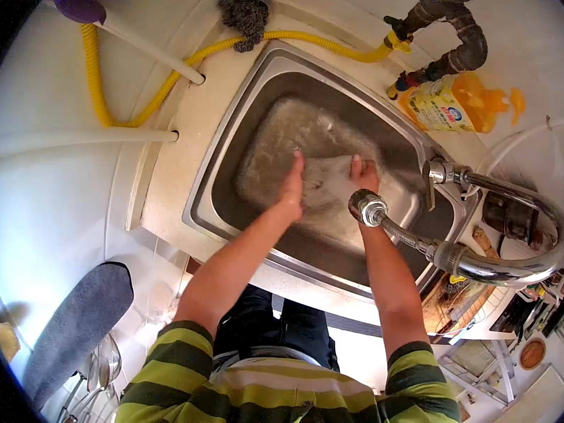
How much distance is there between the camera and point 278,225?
1.298ft

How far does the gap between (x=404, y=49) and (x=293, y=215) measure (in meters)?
0.339

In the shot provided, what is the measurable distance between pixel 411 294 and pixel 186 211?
1.586 feet

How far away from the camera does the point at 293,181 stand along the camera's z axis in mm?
398

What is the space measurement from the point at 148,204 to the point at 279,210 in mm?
316

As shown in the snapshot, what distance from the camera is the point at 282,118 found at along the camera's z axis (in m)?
0.570

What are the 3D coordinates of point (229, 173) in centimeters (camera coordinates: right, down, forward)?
(-14.8, -10.5, 59.1)

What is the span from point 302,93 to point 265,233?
40.2cm

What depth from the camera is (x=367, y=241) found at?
0.422 m

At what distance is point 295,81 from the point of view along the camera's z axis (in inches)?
20.19

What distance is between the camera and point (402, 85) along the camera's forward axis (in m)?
0.244

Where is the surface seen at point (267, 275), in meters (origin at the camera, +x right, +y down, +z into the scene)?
(-0.036, 0.151, 0.494)

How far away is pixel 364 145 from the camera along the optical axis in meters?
0.585

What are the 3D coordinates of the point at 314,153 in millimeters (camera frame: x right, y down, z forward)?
(92, -166, 600)

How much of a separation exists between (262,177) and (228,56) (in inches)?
14.03

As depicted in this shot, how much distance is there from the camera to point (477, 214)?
0.438 m

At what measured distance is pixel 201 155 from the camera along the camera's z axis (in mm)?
406

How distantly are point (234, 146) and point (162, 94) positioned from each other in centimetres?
27.6
